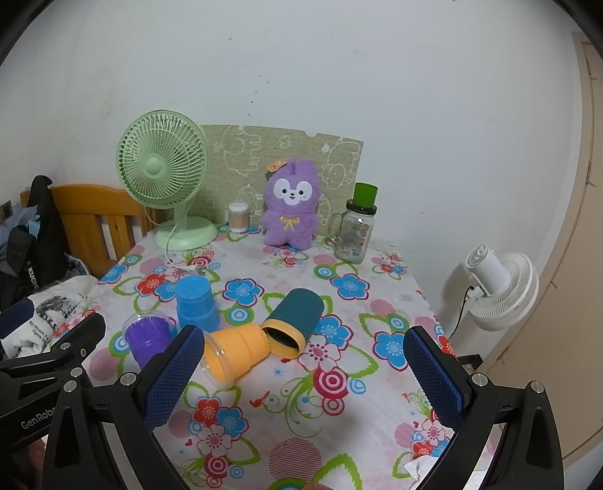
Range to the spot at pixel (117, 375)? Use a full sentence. In camera coordinates, the spot at pixel (117, 375) has a depth of 8.6 in.
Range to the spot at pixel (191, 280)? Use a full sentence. In camera coordinates, the spot at pixel (191, 280) has a depth of 12.2 in.
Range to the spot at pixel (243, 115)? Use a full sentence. In camera coordinates, the spot at pixel (243, 115) has a depth of 21.3 in.
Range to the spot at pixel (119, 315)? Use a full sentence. In camera coordinates, the spot at pixel (119, 315) has a depth of 12.3 in.
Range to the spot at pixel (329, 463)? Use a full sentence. In camera coordinates, the spot at pixel (329, 463) has a depth of 7.0 in.
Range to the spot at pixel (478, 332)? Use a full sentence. In camera coordinates, the spot at pixel (478, 332) has a depth of 35.5 in.
